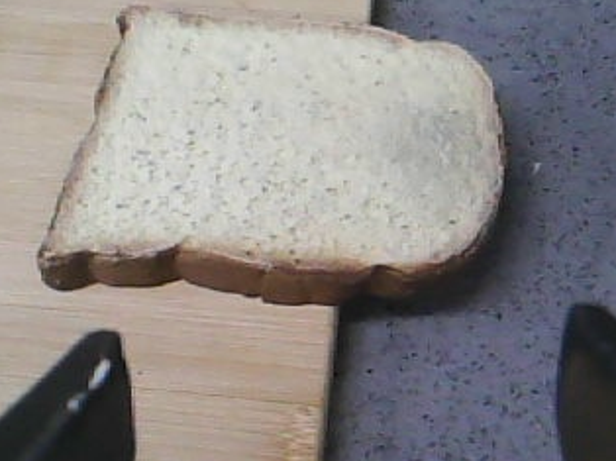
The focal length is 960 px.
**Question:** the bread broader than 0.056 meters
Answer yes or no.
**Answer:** Yes

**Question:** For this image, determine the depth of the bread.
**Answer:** About 0.309 meters

